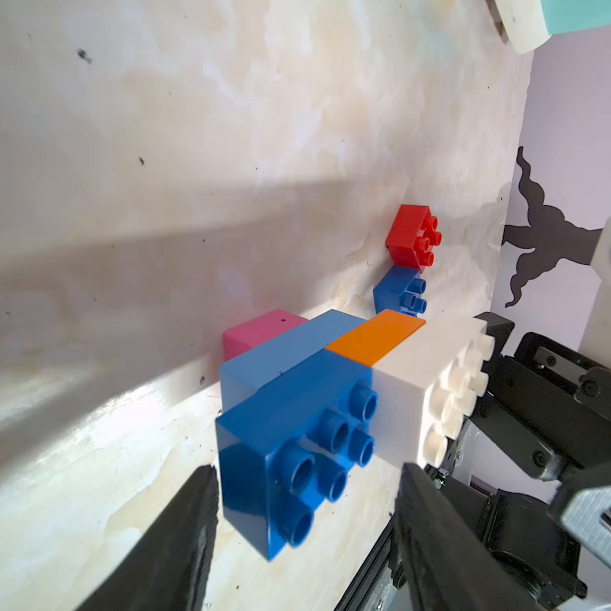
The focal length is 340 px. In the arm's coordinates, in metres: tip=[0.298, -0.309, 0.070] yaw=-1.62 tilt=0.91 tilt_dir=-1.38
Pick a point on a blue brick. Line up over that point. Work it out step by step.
Blue brick: pixel (295, 438)
Spot straight below the gripper: (303, 487)
Gap right in the image ≈ -0.005 m
Gap up in the image ≈ 0.018 m
Image right, in the arm's axes = (cos(yaw), sin(yaw)) = (cos(-1.62), sin(-1.62)) = (-0.049, -0.999)
Image up, in the arm's axes = (-sin(yaw), cos(yaw)) = (0.999, -0.049)
Move = gap right × image right + gap up × image up = -0.005 × (-0.049, -0.999) + 0.018 × (0.999, -0.049) = (0.018, 0.004) m
Target = tip + move = (0.298, -0.309) + (0.018, 0.004) = (0.316, -0.305) m
Distance to move = √(0.018² + 0.004²) = 0.018 m
Lined up to begin with (within 0.02 m)? 0.018 < 0.02, so yes
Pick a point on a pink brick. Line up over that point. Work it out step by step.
Pink brick: pixel (275, 323)
Spot straight below the gripper: (303, 487)
Gap right in the image ≈ 0.036 m (as if seen from straight overhead; perspective puts the point's pixel left of the landing spot)
Gap up in the image ≈ 0.025 m
Image right, in the arm's axes = (cos(yaw), sin(yaw)) = (cos(-1.62), sin(-1.62)) = (-0.049, -0.999)
Image up, in the arm's axes = (-sin(yaw), cos(yaw)) = (0.999, -0.049)
Move = gap right × image right + gap up × image up = 0.036 × (-0.049, -0.999) + 0.025 × (0.999, -0.049) = (0.023, -0.037) m
Target = tip + move = (0.298, -0.309) + (0.023, -0.037) = (0.321, -0.346) m
Distance to move = √(0.023² + (-0.037)²) = 0.044 m
Lined up to begin with (within 0.02 m)? 0.044 ≥ 0.02, so no
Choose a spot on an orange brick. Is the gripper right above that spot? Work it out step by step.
Orange brick: pixel (369, 342)
Spot straight below the gripper: (303, 487)
Gap right in the image ≈ 0.045 m
Gap up in the image ≈ 0.024 m
Image right, in the arm's axes = (cos(yaw), sin(yaw)) = (cos(-1.62), sin(-1.62)) = (-0.049, -0.999)
Image up, in the arm's axes = (-sin(yaw), cos(yaw)) = (0.999, -0.049)
Move = gap right × image right + gap up × image up = 0.045 × (-0.049, -0.999) + 0.024 × (0.999, -0.049) = (0.022, -0.046) m
Target = tip + move = (0.298, -0.309) + (0.022, -0.046) = (0.320, -0.355) m
Distance to move = √(0.022² + (-0.046)²) = 0.051 m
Lined up (within 0.02 m)? 0.051 ≥ 0.02, so no
